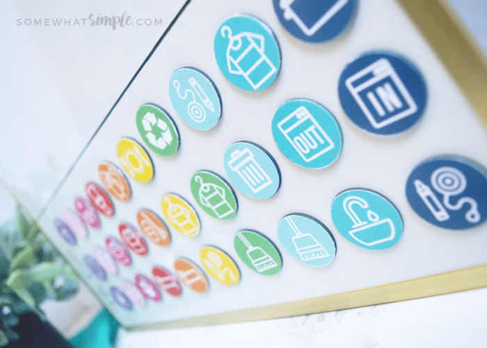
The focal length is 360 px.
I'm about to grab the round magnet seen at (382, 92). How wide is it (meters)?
Best guess: 0.024 meters.
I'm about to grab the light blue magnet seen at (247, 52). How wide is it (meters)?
Best guess: 0.024 meters.
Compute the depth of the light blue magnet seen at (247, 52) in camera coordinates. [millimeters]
Estimated at 106 millimeters.
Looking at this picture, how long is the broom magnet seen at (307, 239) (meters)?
0.024 meters, roughly.
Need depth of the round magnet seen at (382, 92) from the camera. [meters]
That's 0.092 meters.
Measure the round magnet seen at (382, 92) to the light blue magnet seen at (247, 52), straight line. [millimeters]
Roughly 41 millimeters.
